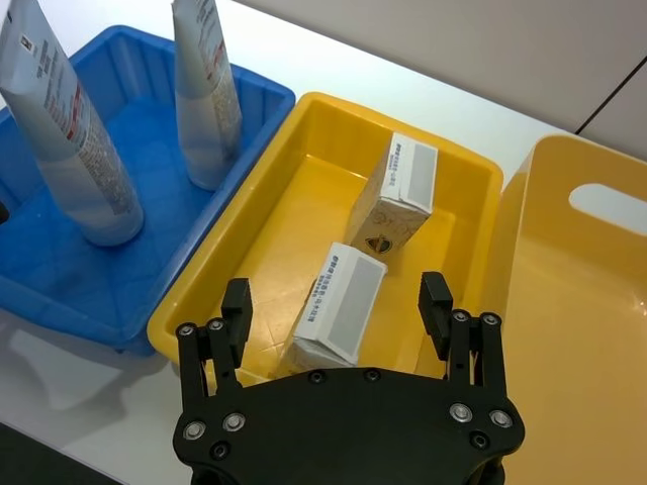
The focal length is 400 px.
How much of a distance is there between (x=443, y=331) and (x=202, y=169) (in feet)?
0.779

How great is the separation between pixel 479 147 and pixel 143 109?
34.8 cm

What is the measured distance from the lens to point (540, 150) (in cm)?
28.9

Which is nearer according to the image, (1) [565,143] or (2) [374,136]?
(1) [565,143]

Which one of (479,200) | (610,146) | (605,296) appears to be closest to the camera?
(479,200)

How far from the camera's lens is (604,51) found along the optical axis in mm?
396

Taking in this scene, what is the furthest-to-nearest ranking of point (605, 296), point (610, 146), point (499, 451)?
1. point (610, 146)
2. point (605, 296)
3. point (499, 451)

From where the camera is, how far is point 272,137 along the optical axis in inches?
11.99

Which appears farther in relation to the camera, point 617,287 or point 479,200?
point 617,287

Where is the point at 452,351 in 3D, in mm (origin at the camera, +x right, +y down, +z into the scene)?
(45, 39, 142)

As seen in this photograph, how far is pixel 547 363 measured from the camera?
0.321 meters

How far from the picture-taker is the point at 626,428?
306 mm

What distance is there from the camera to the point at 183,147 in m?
0.303

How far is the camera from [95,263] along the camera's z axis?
29.8 centimetres

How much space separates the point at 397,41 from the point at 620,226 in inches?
12.00

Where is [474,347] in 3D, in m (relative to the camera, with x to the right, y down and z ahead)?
(0.057, 0.040, 0.150)

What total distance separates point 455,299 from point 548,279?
0.142 m

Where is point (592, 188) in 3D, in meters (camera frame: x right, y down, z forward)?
(0.289, -0.057, 0.425)

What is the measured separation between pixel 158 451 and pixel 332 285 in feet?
0.534

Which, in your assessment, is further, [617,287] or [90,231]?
[617,287]

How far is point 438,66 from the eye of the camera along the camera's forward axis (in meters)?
0.469

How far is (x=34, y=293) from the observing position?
0.219m

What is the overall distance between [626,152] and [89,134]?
0.561m
